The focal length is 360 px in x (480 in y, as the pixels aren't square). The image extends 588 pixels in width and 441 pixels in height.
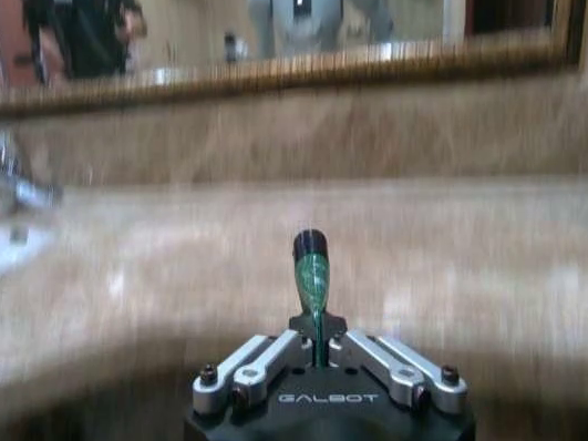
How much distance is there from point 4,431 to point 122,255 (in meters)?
0.199

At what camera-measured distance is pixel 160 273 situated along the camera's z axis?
0.428 m

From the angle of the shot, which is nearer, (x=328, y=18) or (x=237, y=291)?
(x=237, y=291)

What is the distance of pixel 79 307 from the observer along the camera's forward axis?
0.370 meters

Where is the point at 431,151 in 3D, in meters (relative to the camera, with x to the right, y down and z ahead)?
(0.233, -0.088, 0.603)

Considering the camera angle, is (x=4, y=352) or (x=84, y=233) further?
(x=84, y=233)

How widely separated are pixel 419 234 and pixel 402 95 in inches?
9.08

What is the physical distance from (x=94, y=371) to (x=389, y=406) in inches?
11.50

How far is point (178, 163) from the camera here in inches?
28.88

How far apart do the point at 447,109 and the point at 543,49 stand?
14.5cm

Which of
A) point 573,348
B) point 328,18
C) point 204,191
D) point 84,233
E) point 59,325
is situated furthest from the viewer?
point 328,18

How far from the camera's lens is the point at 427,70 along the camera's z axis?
1.894 feet

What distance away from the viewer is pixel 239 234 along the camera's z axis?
506 mm

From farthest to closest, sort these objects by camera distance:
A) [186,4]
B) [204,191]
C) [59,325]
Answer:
[186,4] > [204,191] > [59,325]

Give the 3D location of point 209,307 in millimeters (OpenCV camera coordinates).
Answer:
(-81, 63, 350)

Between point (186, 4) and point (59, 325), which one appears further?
point (186, 4)

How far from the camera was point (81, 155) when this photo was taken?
2.581 feet

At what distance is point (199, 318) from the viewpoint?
338 mm

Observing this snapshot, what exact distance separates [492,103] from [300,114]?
31.6 cm

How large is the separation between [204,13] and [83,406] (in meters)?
2.715

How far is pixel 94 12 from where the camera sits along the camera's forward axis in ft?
5.344

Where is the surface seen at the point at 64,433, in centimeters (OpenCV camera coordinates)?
(-20.8, 14.5, 33.1)

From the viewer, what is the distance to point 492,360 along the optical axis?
0.275 m
